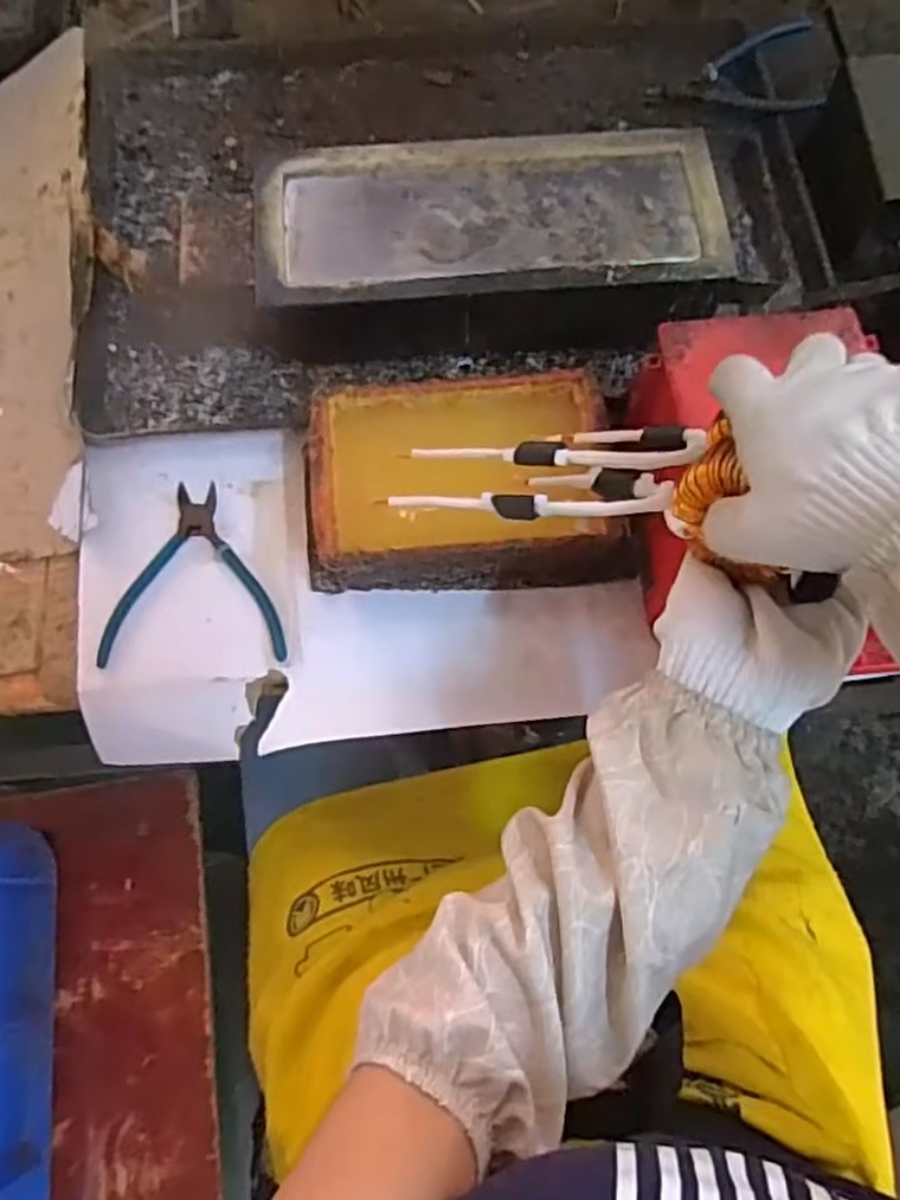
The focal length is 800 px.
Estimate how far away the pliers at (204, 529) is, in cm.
57.0
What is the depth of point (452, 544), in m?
0.527
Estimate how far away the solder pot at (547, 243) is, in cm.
62.4
